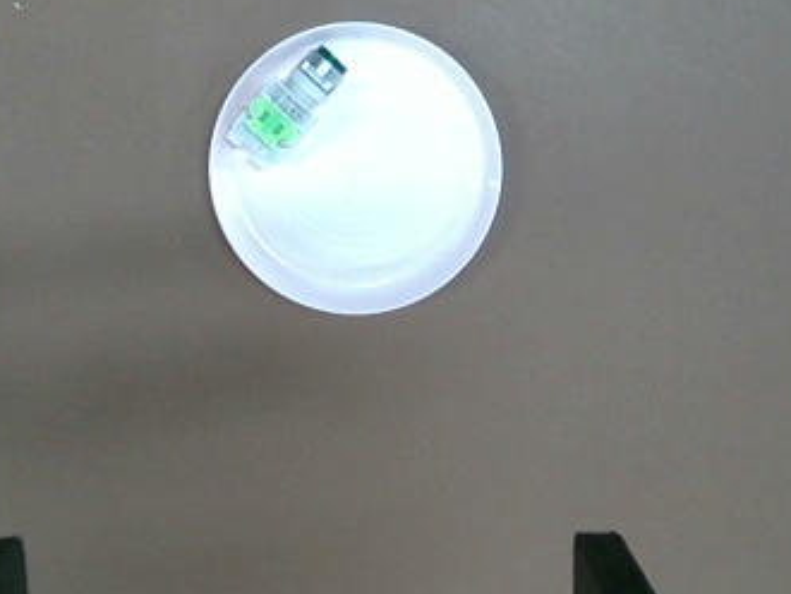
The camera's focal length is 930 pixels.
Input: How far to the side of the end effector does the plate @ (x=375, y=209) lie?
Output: right by 23 mm
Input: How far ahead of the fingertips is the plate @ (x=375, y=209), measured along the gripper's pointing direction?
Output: about 441 mm
